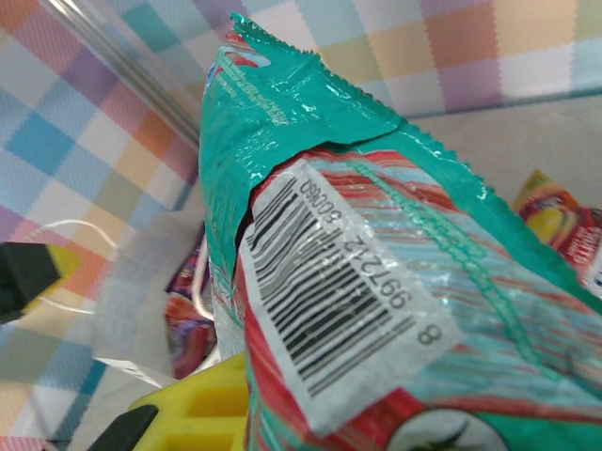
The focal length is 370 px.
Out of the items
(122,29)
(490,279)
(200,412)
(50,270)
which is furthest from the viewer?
(122,29)

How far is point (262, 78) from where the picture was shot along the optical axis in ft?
0.278

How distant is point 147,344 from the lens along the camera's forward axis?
1.367 ft

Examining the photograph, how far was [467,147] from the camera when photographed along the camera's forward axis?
1.889 feet

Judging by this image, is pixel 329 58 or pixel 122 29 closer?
pixel 329 58

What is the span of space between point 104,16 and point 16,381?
0.701 m

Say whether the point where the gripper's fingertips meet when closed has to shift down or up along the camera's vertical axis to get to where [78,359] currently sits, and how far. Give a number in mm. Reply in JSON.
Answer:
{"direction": "down", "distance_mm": 235}

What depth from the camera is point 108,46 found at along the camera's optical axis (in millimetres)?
749

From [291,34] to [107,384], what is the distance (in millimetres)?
724

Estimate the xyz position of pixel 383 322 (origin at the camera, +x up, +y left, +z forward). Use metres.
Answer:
(-0.013, -0.011, 0.048)

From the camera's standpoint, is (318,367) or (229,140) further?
(229,140)

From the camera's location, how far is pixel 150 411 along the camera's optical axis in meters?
0.062

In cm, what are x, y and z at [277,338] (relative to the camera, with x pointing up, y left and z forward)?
(-1.6, 0.3, 5.4)

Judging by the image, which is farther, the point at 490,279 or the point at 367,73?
the point at 367,73

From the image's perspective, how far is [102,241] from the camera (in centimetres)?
78.0

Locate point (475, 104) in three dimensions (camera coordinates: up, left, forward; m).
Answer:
(0.205, -0.300, 0.616)

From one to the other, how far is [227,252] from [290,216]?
2.0 cm

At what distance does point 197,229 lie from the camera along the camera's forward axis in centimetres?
43.3

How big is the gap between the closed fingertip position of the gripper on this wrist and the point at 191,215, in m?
0.348

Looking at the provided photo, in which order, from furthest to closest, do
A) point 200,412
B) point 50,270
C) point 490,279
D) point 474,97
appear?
point 474,97, point 50,270, point 200,412, point 490,279

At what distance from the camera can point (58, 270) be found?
1.141ft

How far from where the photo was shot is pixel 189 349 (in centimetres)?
34.8

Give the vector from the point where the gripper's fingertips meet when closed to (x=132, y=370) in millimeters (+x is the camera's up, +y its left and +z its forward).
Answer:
(-97, 152, 243)

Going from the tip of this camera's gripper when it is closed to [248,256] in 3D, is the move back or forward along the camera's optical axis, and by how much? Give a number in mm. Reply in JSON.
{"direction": "back", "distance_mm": 28}

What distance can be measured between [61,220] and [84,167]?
11.5 centimetres

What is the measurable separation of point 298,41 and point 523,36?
335 millimetres

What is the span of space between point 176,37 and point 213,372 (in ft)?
2.519
